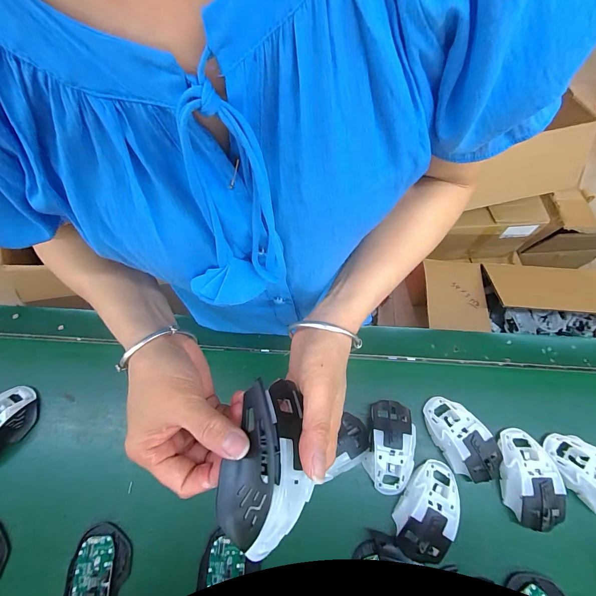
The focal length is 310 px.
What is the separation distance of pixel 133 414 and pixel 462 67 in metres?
0.276

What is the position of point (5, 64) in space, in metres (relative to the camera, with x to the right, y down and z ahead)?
(-0.117, -0.093, 0.124)

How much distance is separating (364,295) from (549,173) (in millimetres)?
1118

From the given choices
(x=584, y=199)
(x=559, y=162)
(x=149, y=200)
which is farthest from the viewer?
(x=584, y=199)

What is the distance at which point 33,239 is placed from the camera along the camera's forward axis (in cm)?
20.9

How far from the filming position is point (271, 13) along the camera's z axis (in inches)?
4.88

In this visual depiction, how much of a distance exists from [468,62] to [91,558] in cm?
60.3

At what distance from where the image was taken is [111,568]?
38.4 cm

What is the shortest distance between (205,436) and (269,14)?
221mm

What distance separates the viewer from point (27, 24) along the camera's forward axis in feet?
0.383

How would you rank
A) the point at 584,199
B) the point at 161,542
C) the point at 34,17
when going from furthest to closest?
the point at 584,199 > the point at 161,542 > the point at 34,17

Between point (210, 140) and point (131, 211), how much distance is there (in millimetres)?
60

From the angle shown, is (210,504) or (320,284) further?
(210,504)

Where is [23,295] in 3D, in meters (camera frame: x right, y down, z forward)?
(-0.469, -0.004, 0.527)

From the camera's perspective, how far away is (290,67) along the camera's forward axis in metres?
0.137

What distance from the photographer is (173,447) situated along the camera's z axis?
0.695ft

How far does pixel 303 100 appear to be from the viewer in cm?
14.5

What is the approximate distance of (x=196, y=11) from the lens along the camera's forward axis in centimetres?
12.1

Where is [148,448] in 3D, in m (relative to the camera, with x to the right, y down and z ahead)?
(-0.099, 0.099, 0.204)

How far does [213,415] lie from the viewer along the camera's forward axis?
20.3 cm

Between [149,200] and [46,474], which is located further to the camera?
[46,474]

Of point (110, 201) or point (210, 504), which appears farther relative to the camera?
point (210, 504)
